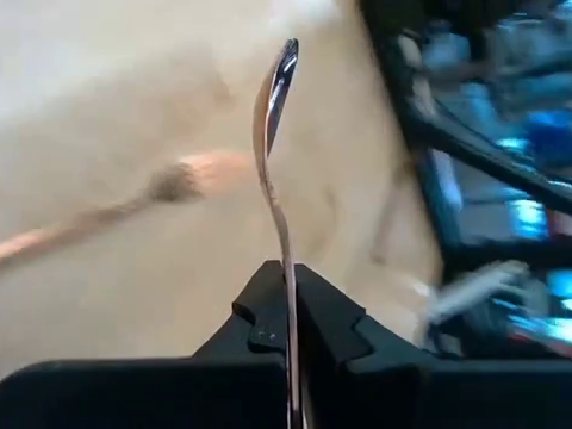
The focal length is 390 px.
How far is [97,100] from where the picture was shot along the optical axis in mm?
189

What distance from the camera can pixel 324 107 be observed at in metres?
0.384

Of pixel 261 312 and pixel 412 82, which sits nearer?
pixel 261 312

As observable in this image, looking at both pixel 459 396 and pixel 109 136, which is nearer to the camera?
pixel 459 396

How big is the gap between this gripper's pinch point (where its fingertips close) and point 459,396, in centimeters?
7.4

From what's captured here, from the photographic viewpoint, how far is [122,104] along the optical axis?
0.656ft

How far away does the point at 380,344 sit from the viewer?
0.064 m

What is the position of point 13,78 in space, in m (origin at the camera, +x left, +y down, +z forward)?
(0.118, -0.059, 0.158)

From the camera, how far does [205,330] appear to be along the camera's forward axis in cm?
23.3

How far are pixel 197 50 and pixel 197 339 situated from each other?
18.4 cm

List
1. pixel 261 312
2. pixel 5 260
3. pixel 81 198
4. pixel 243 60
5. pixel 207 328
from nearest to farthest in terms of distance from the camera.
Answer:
pixel 261 312, pixel 5 260, pixel 81 198, pixel 207 328, pixel 243 60

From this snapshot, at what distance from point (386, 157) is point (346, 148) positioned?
114 mm

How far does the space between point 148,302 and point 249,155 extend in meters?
0.131

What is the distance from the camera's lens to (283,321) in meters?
0.071

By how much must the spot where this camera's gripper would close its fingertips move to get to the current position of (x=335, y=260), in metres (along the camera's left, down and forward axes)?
(-0.045, 0.023, 0.261)

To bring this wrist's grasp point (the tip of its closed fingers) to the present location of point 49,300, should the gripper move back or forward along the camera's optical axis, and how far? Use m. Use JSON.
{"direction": "forward", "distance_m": 0.051}

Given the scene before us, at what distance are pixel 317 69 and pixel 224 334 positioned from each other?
35.5 cm

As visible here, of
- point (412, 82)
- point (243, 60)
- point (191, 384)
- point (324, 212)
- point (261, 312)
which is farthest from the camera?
point (412, 82)

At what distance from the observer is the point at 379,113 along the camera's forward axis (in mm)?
500

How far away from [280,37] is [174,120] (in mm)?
154

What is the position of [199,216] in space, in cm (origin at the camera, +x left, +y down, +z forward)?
(5.4, 0.1, 23.8)

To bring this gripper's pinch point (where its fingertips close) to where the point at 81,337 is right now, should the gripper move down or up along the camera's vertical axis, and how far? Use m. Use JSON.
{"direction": "down", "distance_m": 0.037}

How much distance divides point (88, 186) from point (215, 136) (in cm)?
9.7

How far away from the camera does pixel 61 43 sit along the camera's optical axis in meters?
0.176

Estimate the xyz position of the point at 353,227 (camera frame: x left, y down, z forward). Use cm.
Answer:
(-6.9, 1.3, 40.8)

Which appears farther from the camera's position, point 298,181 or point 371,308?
point 371,308

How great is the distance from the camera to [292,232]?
0.317 metres
